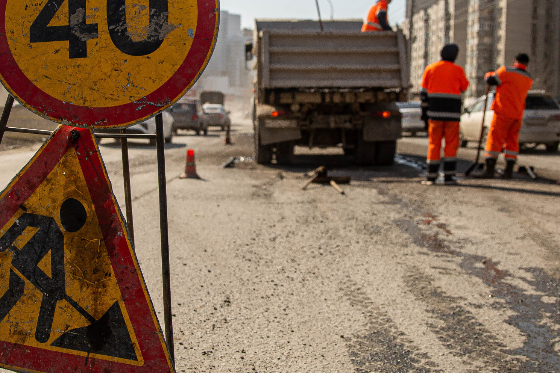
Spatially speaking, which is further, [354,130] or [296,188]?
[354,130]

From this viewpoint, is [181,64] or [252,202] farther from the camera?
[252,202]

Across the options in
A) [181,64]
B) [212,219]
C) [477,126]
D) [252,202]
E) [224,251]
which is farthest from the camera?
[477,126]

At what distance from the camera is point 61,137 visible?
2.44m

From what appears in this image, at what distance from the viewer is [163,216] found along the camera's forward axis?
8.09 ft

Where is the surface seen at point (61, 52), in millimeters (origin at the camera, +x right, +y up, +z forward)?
(-837, 513, 2425)

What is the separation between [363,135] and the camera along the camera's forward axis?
12.1 metres

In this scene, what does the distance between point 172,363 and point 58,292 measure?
1.63ft

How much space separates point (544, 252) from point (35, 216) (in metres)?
4.55

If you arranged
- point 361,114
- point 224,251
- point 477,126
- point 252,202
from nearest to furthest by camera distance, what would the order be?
point 224,251 < point 252,202 < point 361,114 < point 477,126

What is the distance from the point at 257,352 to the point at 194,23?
1801mm

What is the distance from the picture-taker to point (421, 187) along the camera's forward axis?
971 cm

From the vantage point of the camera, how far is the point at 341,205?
8098mm

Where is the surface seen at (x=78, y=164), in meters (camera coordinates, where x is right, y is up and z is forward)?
(-0.76, 0.09, 2.44)

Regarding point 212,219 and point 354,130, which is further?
point 354,130

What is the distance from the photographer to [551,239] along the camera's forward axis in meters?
6.15

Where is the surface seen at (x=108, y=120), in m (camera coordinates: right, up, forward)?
(-0.64, 0.25, 2.38)

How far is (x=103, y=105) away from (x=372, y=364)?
1861 millimetres

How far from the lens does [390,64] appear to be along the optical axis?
12012mm

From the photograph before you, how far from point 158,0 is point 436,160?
26.3ft

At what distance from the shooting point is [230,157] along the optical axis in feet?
51.4

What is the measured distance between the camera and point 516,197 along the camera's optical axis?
8.72 metres

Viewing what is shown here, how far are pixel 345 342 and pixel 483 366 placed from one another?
28.0 inches
